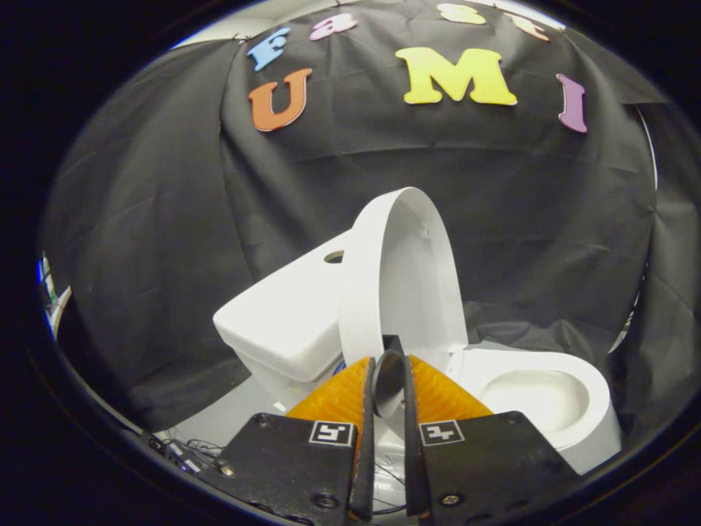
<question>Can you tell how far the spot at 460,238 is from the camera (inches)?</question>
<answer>about 34.4 inches</answer>
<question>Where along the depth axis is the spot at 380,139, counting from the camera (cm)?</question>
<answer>about 77.9 centimeters</answer>
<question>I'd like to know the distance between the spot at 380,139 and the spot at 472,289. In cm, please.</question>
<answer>about 85.6 centimeters</answer>
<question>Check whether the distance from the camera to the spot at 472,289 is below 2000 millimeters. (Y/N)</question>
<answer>Y</answer>
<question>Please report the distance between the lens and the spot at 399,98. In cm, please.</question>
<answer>about 65.4 centimeters</answer>
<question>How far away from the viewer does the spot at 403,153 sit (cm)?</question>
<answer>about 77.9 centimeters</answer>
